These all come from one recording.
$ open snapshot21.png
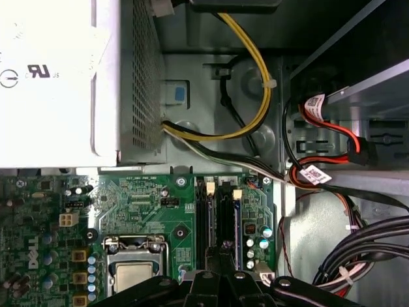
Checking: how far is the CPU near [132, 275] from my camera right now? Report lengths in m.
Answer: 0.208 metres
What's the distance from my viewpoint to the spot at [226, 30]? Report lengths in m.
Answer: 0.191 metres
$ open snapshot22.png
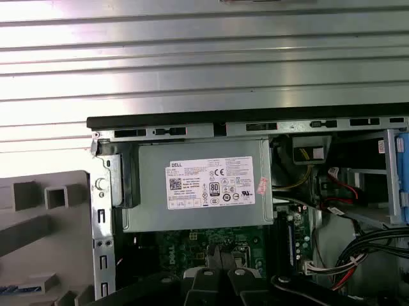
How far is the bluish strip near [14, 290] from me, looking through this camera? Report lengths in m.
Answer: 0.348 metres
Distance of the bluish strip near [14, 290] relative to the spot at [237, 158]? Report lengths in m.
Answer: 0.367 metres
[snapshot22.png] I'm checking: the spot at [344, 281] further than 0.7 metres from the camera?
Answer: No
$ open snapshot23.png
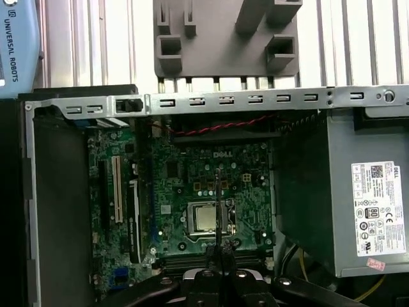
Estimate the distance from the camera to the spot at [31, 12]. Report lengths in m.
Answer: 0.316 metres
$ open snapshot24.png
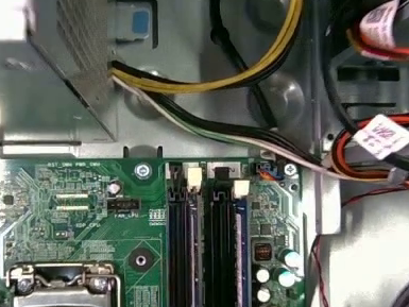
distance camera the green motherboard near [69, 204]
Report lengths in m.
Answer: 0.198 metres
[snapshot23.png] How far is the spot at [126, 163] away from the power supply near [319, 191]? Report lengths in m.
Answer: 0.236 metres
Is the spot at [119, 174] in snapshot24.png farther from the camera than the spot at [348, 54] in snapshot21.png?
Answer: Yes
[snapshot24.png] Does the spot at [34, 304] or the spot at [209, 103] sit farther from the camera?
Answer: The spot at [209, 103]
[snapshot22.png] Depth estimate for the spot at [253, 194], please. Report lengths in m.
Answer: 0.224 metres
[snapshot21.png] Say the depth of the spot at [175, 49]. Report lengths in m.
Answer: 0.227 metres
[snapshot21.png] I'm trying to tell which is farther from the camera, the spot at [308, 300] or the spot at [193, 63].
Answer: The spot at [193, 63]
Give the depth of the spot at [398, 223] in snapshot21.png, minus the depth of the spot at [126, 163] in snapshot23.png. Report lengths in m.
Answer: -0.179 metres
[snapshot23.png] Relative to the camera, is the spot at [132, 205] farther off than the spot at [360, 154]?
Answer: Yes
